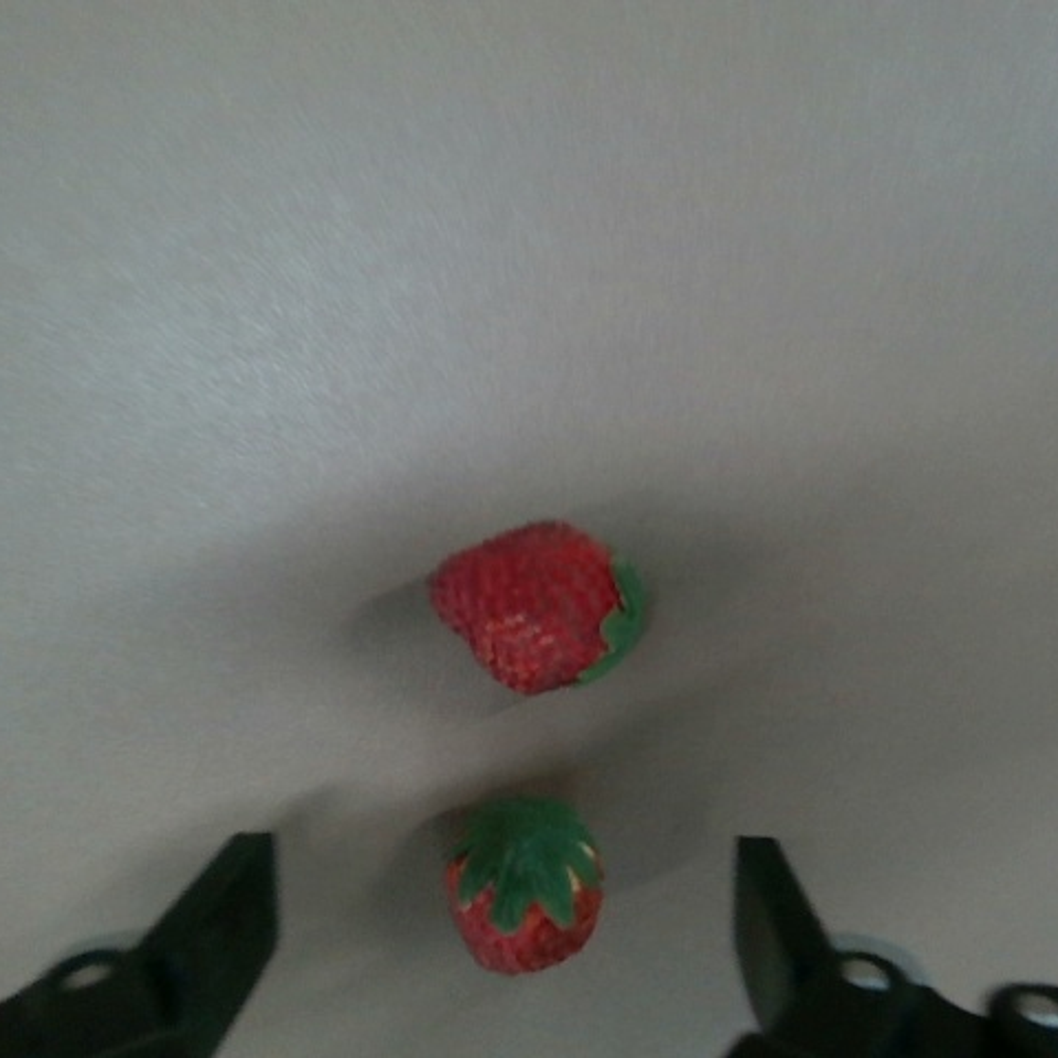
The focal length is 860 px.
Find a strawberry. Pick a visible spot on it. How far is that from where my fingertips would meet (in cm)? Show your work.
Where the fingertips would meet: at (506, 861), depth ≈ 16.4 cm
Strawberry: at (541, 600), depth ≈ 15.0 cm
Forward = object depth - fingertip depth = 15.0 - 16.4 = -1.4 cm
Right of the fingertips ≈ 0.7 cm
Down from the fingertips ≈ -5.1 cm
Total distance = √(forward² + right² + down²) = √((-1.4)² + 0.7² + (-5.1)²) = 5.3 cm
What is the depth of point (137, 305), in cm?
15.9
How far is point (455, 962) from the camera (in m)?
0.178
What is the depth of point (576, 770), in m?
0.179
